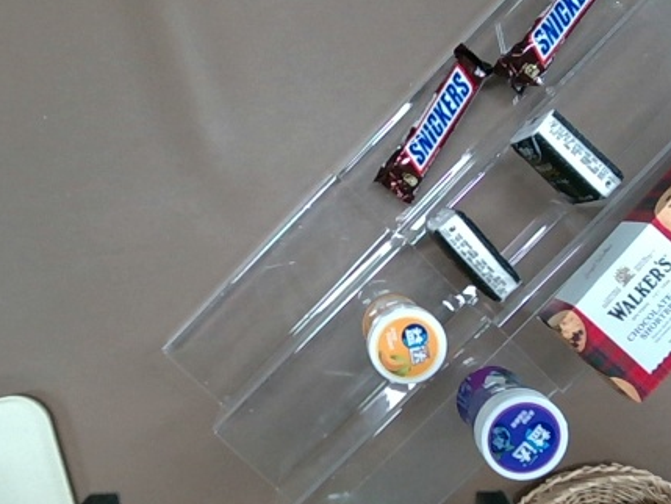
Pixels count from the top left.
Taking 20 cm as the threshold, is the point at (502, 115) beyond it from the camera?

Yes

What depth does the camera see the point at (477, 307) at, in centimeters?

54.3 cm

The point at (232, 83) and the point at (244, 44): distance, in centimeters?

3.5 cm

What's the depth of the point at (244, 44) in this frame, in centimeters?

56.0 cm

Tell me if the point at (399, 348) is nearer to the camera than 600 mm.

Yes

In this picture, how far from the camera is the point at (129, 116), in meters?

0.561 m

